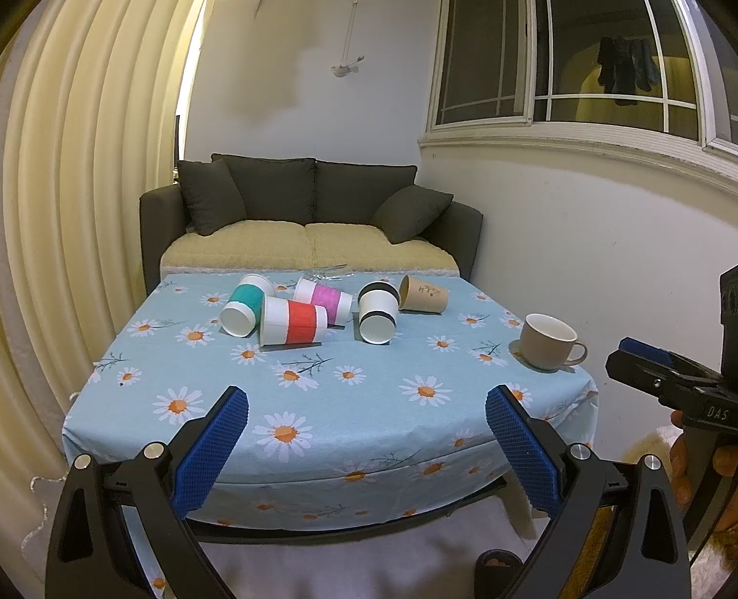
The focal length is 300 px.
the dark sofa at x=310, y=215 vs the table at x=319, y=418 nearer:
The table
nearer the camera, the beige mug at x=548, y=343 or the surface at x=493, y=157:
The beige mug at x=548, y=343
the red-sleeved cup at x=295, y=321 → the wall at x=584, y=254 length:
79.6 centimeters
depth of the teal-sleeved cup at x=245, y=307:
40.8 centimeters
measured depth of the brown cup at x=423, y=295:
55.4 centimeters
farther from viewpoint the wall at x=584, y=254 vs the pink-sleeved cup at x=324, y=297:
The wall
